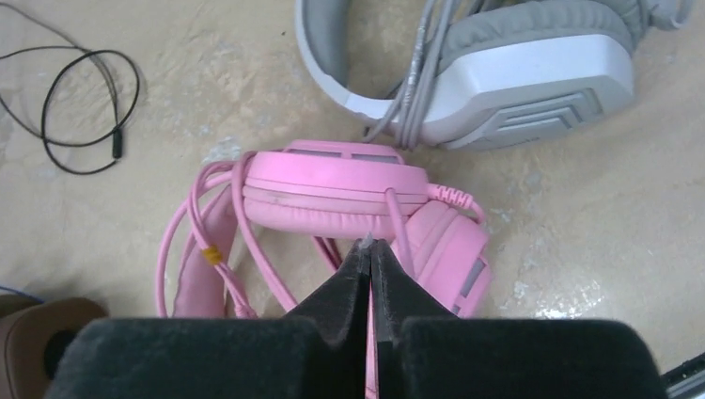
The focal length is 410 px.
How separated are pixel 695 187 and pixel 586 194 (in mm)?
65

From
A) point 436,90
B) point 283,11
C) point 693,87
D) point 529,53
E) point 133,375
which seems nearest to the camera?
point 133,375

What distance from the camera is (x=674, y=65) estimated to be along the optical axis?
25.0cm

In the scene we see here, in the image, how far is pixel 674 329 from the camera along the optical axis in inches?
9.35

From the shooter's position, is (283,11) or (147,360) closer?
(147,360)

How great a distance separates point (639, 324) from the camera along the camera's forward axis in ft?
0.794

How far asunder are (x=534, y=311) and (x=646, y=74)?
6.68 inches

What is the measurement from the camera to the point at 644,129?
9.85 inches

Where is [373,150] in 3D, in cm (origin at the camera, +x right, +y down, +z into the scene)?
(1.1, -2.5, 21.2)

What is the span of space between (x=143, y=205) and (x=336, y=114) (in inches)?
6.58

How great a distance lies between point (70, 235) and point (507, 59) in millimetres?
346

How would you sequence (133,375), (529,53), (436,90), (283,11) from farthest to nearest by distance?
(283,11)
(436,90)
(529,53)
(133,375)

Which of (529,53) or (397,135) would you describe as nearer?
(529,53)

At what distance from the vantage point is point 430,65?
19.9 centimetres

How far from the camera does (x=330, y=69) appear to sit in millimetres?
253

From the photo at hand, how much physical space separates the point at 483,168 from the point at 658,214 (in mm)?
112

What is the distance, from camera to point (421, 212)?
191 millimetres

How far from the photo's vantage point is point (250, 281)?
0.985 ft

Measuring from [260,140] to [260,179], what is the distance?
0.109 metres

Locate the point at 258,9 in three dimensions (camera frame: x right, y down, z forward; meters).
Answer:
(-0.071, -0.144, 0.315)

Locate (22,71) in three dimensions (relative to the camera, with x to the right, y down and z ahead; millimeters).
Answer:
(-278, -108, 358)

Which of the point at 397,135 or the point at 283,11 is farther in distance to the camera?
the point at 283,11

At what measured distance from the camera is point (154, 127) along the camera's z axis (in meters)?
0.327
